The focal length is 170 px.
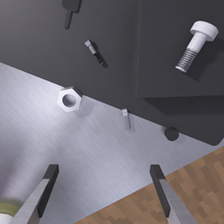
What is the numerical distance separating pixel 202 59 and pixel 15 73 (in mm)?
299

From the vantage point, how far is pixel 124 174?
15.28 inches

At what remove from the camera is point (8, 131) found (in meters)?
0.336

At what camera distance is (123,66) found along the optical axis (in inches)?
11.98

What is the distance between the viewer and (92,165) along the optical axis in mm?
375

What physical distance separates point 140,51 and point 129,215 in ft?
4.958

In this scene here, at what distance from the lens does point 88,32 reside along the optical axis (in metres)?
0.283

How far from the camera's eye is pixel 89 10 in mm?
273

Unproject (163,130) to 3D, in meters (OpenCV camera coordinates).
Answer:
(0.105, 0.038, 0.352)

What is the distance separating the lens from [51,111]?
0.326 meters

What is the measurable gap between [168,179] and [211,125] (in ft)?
3.527

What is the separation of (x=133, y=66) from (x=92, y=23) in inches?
3.64

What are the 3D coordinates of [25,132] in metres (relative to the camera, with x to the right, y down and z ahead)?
(-0.173, 0.041, 0.339)

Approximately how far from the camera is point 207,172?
4.175 feet

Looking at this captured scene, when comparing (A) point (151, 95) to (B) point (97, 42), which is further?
(B) point (97, 42)
